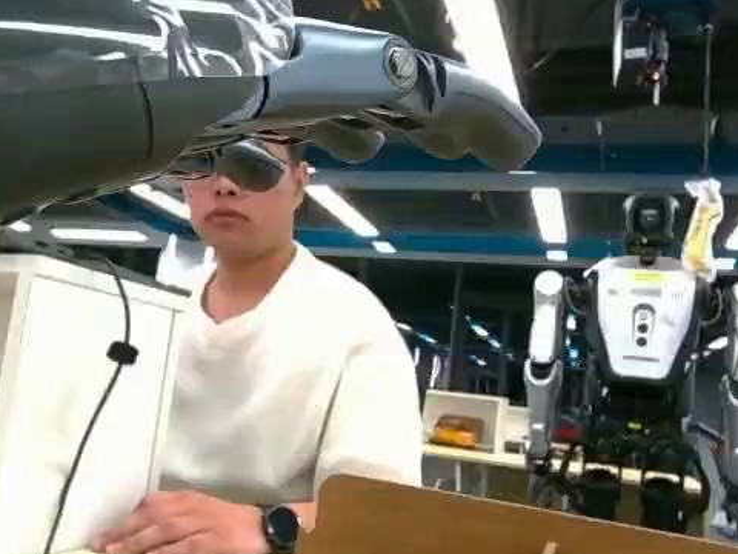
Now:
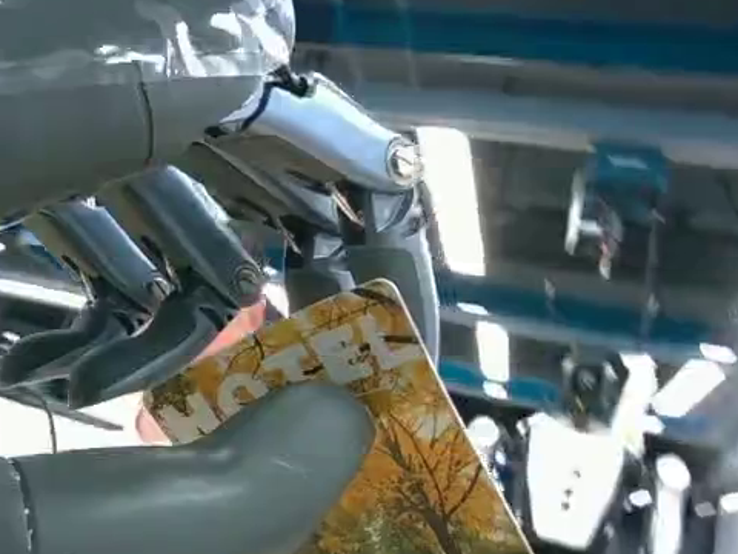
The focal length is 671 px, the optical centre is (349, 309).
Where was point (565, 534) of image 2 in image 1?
[643, 369]
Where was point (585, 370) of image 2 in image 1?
[646, 205]
